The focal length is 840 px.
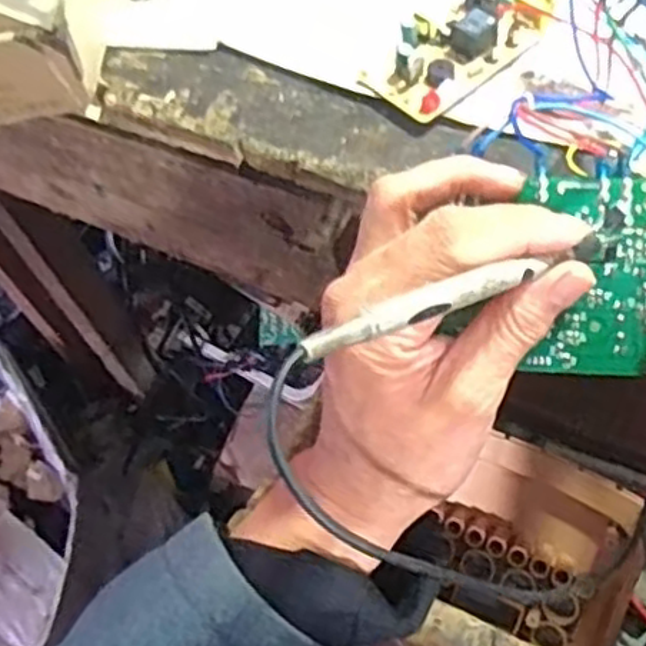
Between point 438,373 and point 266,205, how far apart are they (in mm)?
223

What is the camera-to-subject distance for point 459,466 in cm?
31.0

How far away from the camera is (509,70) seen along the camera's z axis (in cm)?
39.0

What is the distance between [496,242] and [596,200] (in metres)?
0.063

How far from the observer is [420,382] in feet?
0.979

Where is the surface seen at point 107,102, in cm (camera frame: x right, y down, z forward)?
(-10.6, -11.3, 42.6)

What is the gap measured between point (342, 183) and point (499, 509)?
180 millimetres

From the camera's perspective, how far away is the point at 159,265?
1070 millimetres

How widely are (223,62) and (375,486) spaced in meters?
0.232

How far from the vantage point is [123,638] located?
336 millimetres

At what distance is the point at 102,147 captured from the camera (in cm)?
52.7

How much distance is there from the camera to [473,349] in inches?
11.59

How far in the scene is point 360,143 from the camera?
1.256 ft

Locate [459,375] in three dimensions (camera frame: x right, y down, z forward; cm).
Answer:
(4.9, 1.7, 29.5)

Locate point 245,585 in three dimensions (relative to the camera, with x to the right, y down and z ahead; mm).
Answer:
(-27, 94, 326)

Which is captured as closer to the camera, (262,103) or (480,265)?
(480,265)

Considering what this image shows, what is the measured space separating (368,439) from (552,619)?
0.166 meters

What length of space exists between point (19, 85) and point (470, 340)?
24.8cm

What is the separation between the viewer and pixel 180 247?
604 mm
